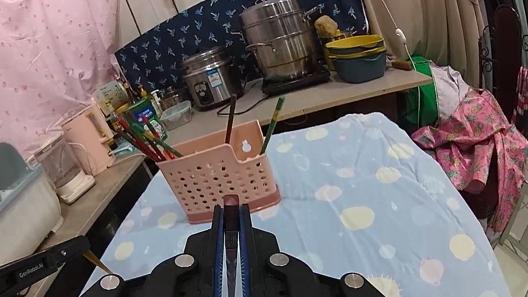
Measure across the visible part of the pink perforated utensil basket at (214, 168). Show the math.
Physical size ≈ 17.9 cm
Edges: (172, 189), (268, 161)
Size in the image = √((268 - 172)² + (189 - 161)²) = 100 px
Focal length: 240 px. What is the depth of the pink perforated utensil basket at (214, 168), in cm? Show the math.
Distance = focal length × physical size / size in the image = 240 × 17.9 / 100 = 43.0 cm
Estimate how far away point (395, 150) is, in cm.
41.6
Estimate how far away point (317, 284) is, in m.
0.064
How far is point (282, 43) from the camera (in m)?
0.814
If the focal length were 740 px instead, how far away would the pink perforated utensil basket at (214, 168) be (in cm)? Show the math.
Distance = focal length × physical size / size in the image = 740 × 17.9 / 100 = 132.5 cm
